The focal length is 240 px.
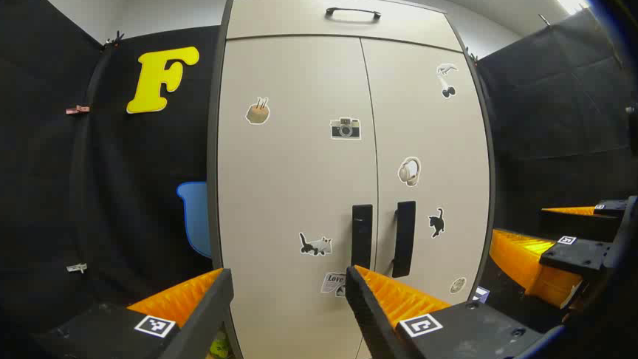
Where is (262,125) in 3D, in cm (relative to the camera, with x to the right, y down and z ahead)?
(-8.9, -9.6, 35.7)

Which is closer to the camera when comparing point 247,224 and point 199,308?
point 199,308

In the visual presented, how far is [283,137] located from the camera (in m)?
0.361

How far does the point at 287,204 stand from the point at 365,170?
0.139 metres

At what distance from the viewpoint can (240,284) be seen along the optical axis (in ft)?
1.174

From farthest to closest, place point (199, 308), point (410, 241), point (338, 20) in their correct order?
point (338, 20) → point (410, 241) → point (199, 308)

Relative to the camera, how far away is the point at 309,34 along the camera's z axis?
366mm

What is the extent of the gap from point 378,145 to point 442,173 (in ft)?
0.461

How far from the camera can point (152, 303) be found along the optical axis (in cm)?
8.1

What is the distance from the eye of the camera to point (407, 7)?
39.0 cm

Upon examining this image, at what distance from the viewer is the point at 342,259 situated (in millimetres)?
376

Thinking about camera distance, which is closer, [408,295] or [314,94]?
[408,295]

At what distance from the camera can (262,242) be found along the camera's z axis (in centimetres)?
36.0

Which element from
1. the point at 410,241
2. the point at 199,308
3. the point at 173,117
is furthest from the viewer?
the point at 173,117

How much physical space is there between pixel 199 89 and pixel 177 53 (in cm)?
24.1

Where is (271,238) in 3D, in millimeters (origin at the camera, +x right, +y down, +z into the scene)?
(-73, 109, 362)

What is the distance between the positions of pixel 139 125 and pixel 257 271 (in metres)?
0.729

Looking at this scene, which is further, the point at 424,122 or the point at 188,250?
the point at 188,250

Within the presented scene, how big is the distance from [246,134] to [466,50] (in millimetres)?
546

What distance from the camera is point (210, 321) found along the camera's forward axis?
0.303ft

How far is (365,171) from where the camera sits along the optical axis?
1.237 feet

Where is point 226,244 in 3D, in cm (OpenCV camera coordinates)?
(-14.7, 12.3, 35.2)

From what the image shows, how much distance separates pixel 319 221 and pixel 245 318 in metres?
0.262
